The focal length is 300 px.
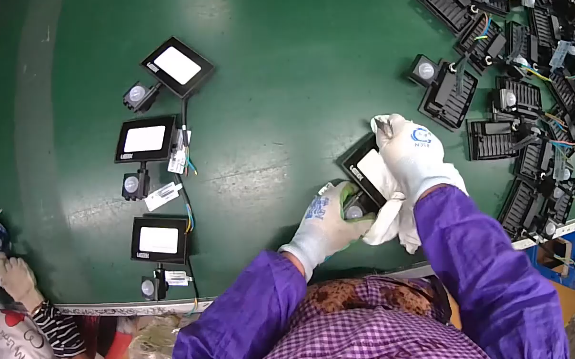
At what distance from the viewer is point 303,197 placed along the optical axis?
0.469 metres

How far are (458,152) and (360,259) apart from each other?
259 mm

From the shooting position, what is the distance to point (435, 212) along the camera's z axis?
31.4 cm

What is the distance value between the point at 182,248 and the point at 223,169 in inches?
5.54

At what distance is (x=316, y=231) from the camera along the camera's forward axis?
0.363 m

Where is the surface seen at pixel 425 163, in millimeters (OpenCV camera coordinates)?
(177, -23, 351)

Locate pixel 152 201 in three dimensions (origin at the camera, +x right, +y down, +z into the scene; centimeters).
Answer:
(-23.2, 3.1, 46.4)

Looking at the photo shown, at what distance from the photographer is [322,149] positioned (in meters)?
0.456

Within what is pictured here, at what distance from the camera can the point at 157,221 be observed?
1.479 ft

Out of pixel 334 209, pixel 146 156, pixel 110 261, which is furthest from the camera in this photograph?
pixel 110 261

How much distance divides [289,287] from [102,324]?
2.416 feet

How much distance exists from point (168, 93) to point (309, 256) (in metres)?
0.323

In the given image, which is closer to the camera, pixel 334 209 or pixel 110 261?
pixel 334 209

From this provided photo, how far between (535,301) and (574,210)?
47.8 centimetres

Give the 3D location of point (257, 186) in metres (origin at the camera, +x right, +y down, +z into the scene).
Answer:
(-0.048, 0.011, 0.460)

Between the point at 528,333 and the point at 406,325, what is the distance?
0.430 ft

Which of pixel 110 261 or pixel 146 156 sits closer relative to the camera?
pixel 146 156

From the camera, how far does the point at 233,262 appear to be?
48.5 centimetres

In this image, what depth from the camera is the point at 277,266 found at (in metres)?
0.329

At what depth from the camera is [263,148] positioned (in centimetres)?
45.2

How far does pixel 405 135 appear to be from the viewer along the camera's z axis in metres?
0.367

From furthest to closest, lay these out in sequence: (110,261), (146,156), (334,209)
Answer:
1. (110,261)
2. (146,156)
3. (334,209)
